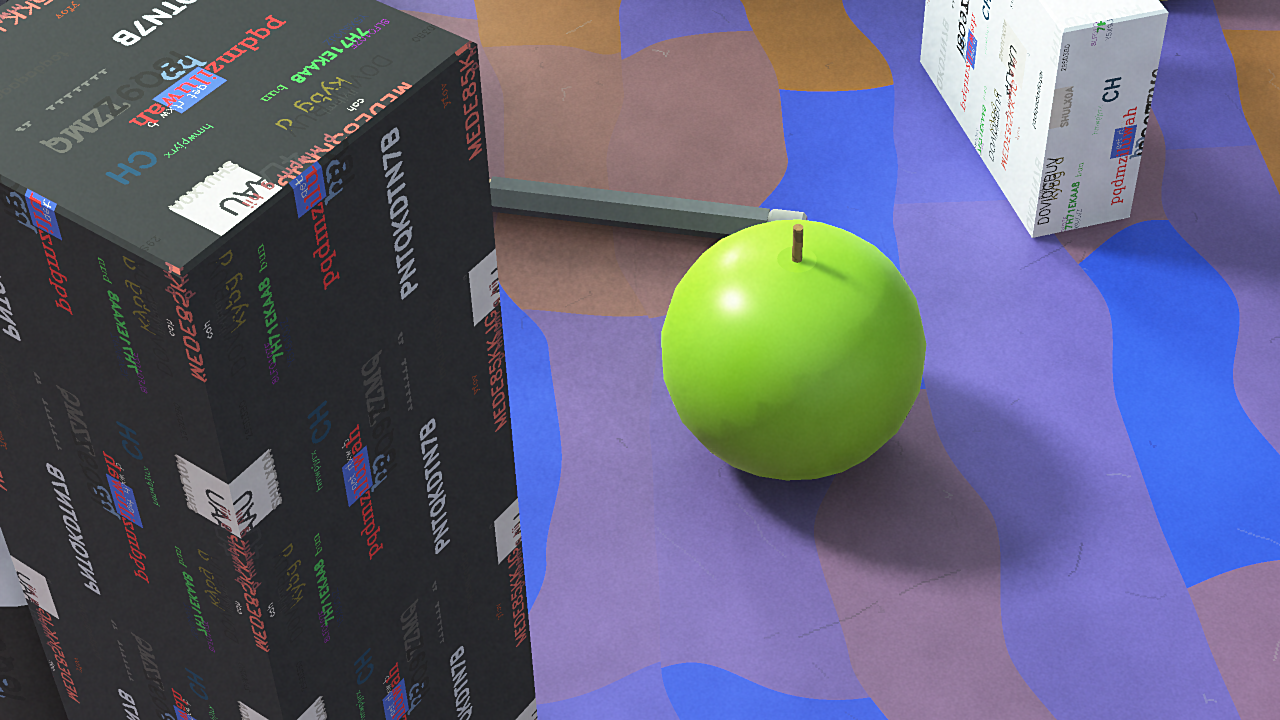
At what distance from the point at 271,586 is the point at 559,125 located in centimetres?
31.0

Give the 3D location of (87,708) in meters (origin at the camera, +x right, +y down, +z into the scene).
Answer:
(-0.113, 0.071, 0.432)

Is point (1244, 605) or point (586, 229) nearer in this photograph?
point (1244, 605)

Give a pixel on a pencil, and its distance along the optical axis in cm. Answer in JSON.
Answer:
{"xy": [628, 209], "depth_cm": 59.9}

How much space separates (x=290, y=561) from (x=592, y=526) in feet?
0.586

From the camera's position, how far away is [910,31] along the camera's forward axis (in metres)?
0.670

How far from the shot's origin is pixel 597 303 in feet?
1.914

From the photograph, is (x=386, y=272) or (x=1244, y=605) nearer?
(x=386, y=272)

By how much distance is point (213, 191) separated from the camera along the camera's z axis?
1.020 feet

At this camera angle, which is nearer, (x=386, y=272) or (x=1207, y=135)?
(x=386, y=272)

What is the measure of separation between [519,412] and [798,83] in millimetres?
161

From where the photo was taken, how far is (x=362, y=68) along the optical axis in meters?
0.332

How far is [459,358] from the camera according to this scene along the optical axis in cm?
37.3

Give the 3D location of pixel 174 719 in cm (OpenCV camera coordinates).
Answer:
(-8.9, 6.9, 40.5)

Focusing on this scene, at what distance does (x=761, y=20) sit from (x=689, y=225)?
109mm

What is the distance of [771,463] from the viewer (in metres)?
0.510

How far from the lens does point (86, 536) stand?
37.7 centimetres

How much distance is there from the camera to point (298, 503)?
34.8 centimetres
